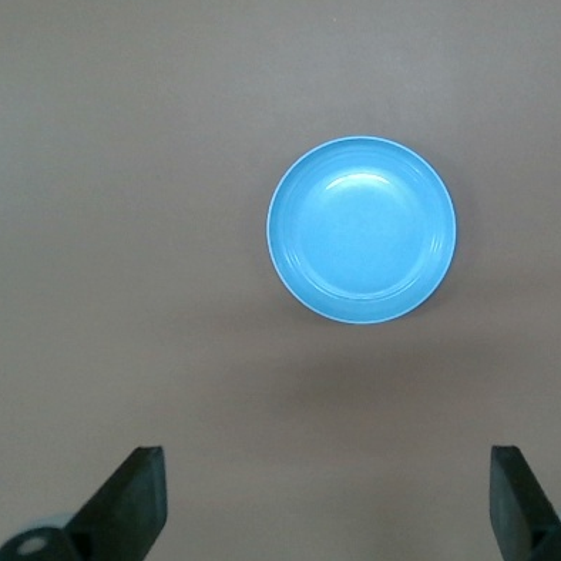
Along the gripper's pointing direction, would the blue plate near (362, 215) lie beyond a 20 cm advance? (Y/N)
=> Y.
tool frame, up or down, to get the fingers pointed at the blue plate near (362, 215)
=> Up.
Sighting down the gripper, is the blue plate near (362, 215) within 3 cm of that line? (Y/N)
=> N.
